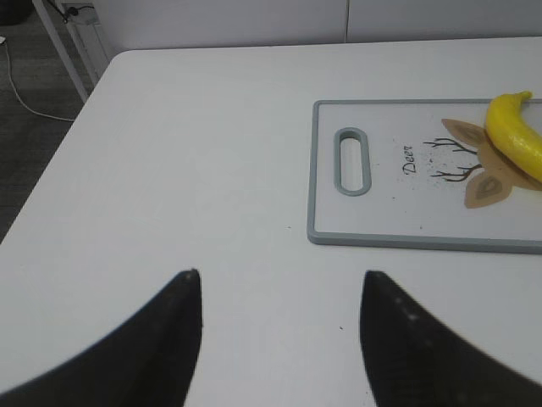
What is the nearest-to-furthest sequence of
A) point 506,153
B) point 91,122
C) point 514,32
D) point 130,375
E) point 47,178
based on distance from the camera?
point 130,375
point 506,153
point 47,178
point 91,122
point 514,32

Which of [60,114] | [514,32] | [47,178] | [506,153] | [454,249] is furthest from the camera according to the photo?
[60,114]

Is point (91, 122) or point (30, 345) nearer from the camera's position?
point (30, 345)

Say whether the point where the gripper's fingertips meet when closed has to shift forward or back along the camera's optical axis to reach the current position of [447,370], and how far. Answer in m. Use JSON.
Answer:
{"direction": "back", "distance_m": 0.049}

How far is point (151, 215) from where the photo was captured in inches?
18.01

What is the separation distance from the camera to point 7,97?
1.904 meters

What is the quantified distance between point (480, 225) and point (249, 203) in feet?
0.771

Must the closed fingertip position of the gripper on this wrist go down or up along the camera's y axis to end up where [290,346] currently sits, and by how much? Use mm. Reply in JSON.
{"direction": "down", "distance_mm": 98}

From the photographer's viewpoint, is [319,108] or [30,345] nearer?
[30,345]

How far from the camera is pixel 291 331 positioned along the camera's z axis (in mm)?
358

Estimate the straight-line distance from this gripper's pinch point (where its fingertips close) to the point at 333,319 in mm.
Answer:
260

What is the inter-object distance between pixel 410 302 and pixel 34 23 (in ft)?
9.359

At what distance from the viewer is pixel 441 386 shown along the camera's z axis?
0.222ft

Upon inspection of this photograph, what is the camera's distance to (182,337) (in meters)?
0.099

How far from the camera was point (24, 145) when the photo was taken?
1.660 metres

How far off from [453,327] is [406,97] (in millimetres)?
319

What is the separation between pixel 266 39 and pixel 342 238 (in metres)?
0.408

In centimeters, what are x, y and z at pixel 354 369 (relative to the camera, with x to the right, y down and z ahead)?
(6.5, 14.2, 33.5)

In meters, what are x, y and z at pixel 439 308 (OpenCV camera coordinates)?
(0.143, 0.101, 0.363)

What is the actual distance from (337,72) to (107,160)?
1.129ft

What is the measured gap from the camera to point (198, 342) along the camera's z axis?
0.116 m

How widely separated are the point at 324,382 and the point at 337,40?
1.733 ft

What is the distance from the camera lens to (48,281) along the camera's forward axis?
0.411 metres

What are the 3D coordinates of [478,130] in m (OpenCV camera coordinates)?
(0.244, -0.073, 0.500)

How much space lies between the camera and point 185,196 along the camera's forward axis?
1.551ft

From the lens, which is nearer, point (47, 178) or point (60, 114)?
point (47, 178)

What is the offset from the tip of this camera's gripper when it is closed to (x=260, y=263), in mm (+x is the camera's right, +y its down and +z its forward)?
(-15, 38, 286)
